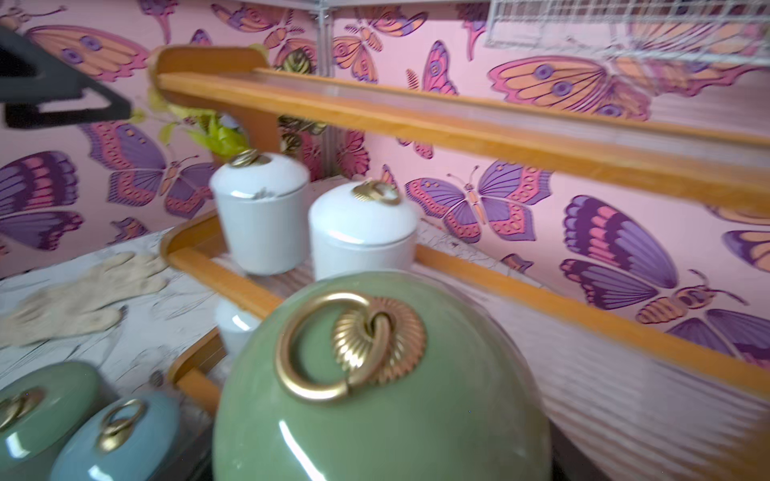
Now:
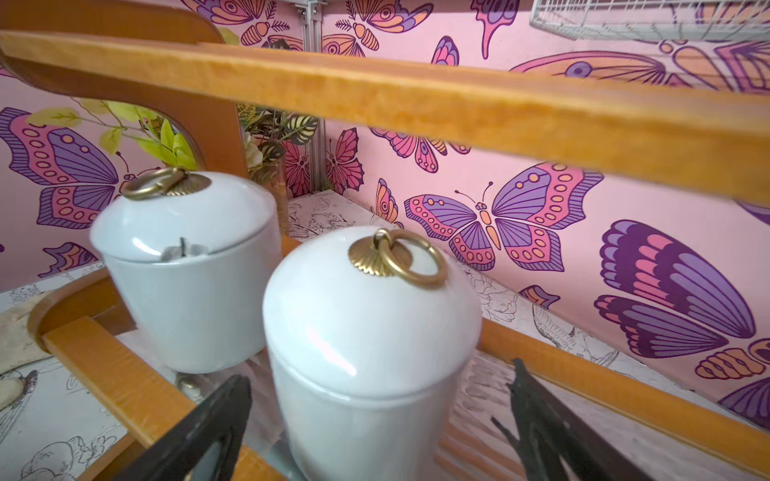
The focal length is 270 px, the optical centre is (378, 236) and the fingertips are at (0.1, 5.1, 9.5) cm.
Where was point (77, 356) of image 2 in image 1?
[192, 265]
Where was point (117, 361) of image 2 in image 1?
[215, 268]
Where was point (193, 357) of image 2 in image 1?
[263, 262]
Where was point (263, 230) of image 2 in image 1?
[303, 187]
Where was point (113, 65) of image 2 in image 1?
[237, 98]
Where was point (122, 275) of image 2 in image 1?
[228, 210]
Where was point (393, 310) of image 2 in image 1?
[374, 213]
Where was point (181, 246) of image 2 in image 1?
[263, 192]
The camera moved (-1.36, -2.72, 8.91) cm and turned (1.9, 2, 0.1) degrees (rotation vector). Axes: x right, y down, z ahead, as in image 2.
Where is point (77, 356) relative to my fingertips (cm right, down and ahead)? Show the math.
Match in image 1: (192, 265)
Lens distortion: small
Corrected for the turn = (192, 265) rotated by (-1.9, -2, -0.1) degrees = (177, 275)
Parallax in x = 177 − 77 = 100 px
Pixels from centre = 177 − 378 = -201 px
Depth = (focal length × move right − pixels from centre × move ahead) ÷ parallax = (270 × (-1.36) − (-201) × 8.91) ÷ 100 = (-367.2 − (-1790.91)) ÷ 100 = 1423.71 ÷ 100 = 14.2 cm
Right of the camera ≈ -15.8 cm
Down from the camera ≈ 5.9 cm
From the fingertips = (right, down, depth) − fingertips = (-15.8, 5.9, 14.2) − (0.1, 5.1, 9.5) = (-15.9, 0.8, 4.7) cm
Between the fingers? no
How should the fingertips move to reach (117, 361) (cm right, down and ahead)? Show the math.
Match in image 1: (215, 268)
Lens distortion: small
Corrected for the turn = (215, 268) rotated by (-1.9, -2, -0.1) degrees = (201, 278)
Parallax in x = 201 − 117 = 84 px
Pixels from centre = 201 − 378 = -177 px
Depth = (focal length × move right − pixels from centre × move ahead) ÷ parallax = (270 × (-1.36) − (-177) × 8.91) ÷ 84 = (-367.2 − (-1577.07)) ÷ 84 = 1209.87 ÷ 84 = 14.4 cm
Right of the camera ≈ -13.9 cm
Down from the camera ≈ 6.2 cm
From the fingertips = (right, down, depth) − fingertips = (-13.9, 6.2, 14.4) − (0.1, 5.1, 9.5) = (-14.0, 1.1, 4.9) cm
Between the fingers? no
